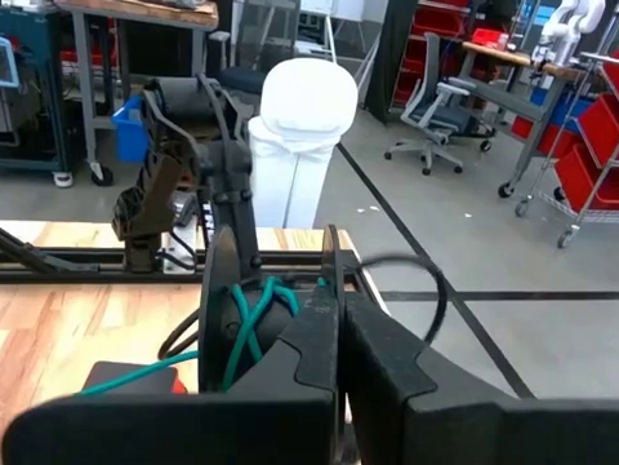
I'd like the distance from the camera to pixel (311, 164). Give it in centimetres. about 203.4 centimetres
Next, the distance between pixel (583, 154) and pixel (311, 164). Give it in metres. about 1.922 metres
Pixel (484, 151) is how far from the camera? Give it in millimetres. about 4259 millimetres
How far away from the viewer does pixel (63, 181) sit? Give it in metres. about 2.283 metres
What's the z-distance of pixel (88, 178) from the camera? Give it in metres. about 2.406 metres
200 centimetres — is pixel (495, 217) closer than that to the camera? no
